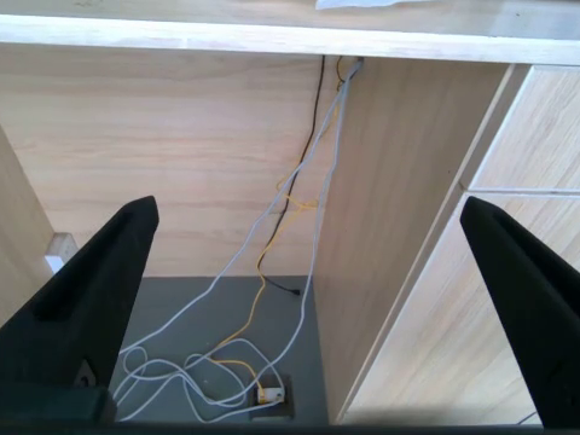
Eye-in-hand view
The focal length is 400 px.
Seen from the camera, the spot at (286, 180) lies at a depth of 101.5 cm.
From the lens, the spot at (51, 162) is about 94.8 cm away.
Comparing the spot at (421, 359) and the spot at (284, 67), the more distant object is the spot at (284, 67).
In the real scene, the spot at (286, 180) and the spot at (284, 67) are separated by 29.0 cm, point to point.
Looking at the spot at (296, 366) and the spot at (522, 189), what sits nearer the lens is the spot at (522, 189).
